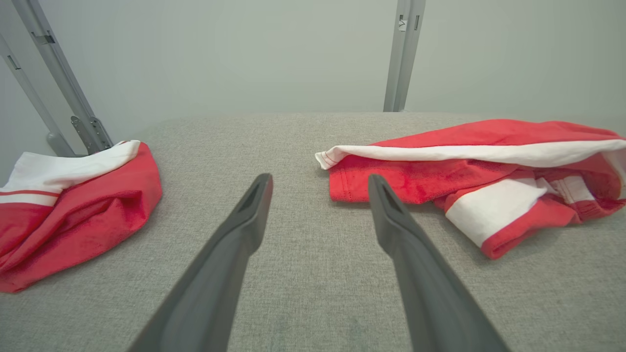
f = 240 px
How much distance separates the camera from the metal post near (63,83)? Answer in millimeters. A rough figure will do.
627 millimetres
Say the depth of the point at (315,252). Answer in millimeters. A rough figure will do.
187 millimetres
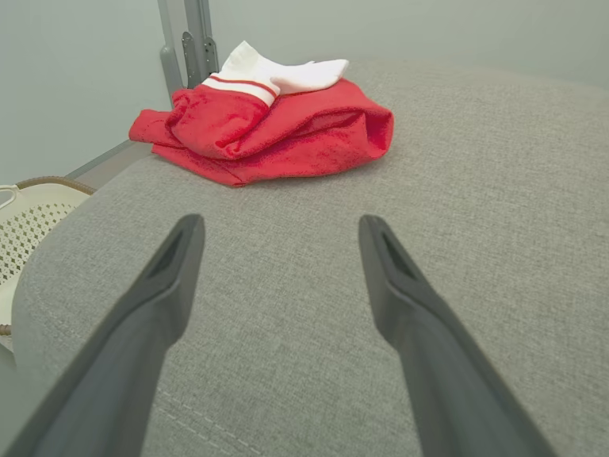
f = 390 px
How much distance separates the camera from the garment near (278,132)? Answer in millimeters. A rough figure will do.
245 millimetres
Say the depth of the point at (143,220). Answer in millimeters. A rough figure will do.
237 millimetres
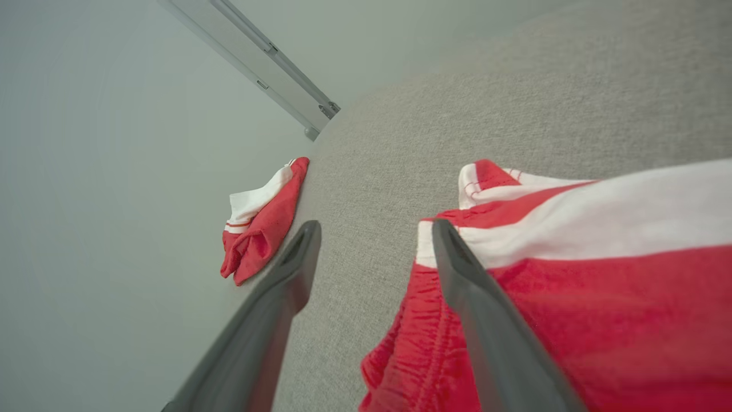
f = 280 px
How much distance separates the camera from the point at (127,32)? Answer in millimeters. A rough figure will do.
669 millimetres
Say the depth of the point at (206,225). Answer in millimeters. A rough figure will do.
802 millimetres
